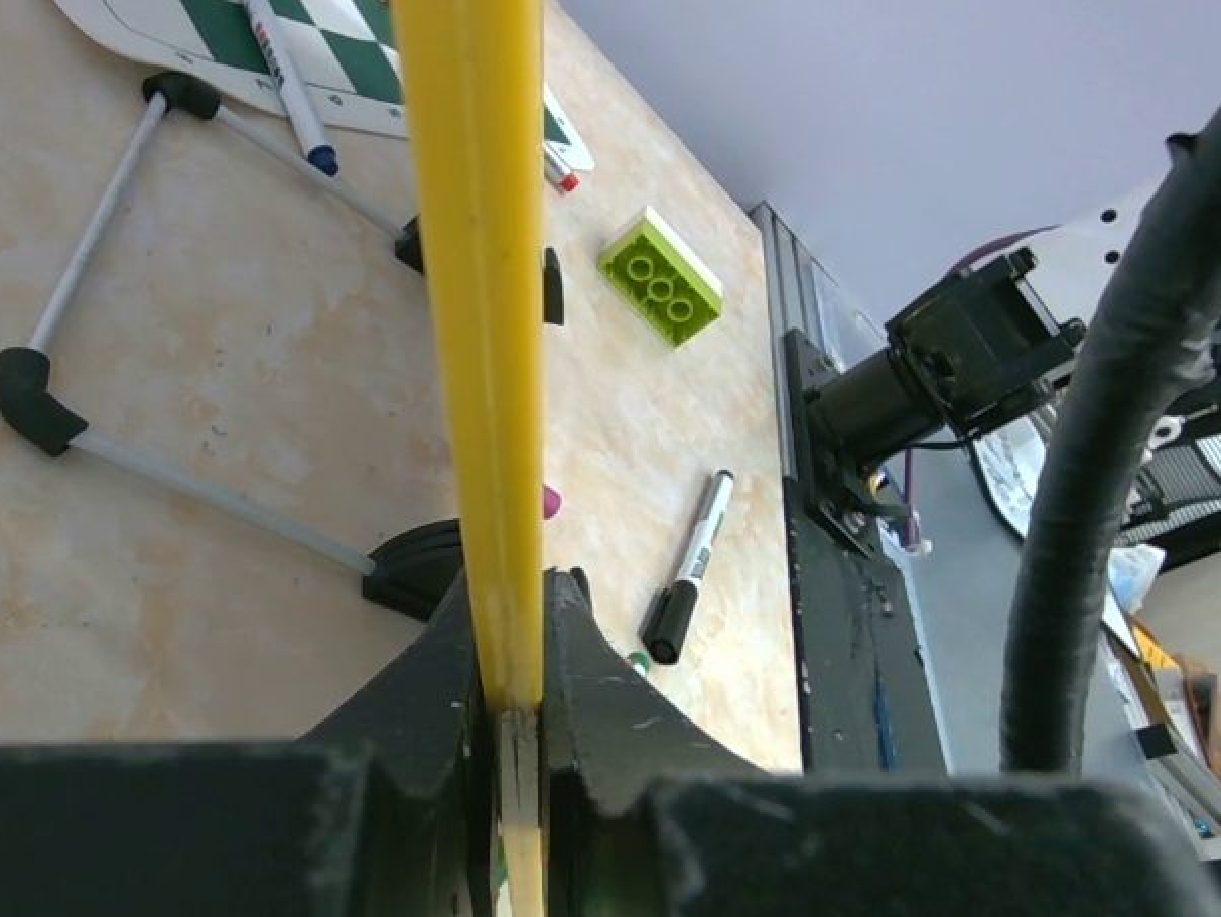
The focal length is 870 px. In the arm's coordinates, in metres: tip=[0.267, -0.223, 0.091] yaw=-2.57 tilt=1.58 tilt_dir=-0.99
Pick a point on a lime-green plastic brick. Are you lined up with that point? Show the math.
Lime-green plastic brick: at (661, 275)
Spot straight below the gripper: (276, 755)
Offset right in the image ~ 0.157 m
Offset up in the image ~ 0.307 m
Image right, in the arm's axes = (cos(yaw), sin(yaw)) = (cos(-2.57), sin(-2.57)) = (-0.841, -0.541)
Image up, in the arm's axes = (-sin(yaw), cos(yaw)) = (0.541, -0.841)
Move = offset right * image right + offset up * image up = 0.157 * (-0.841, -0.541) + 0.307 * (0.541, -0.841) = (0.034, -0.343) m
Target = tip + move = (0.267, -0.223) + (0.034, -0.343) = (0.301, -0.566) m
Distance to move = sqrt(0.034**2 + (-0.343)**2) = 0.345 m
Lined up (within 0.02 m)? 0.345 >= 0.02, so no
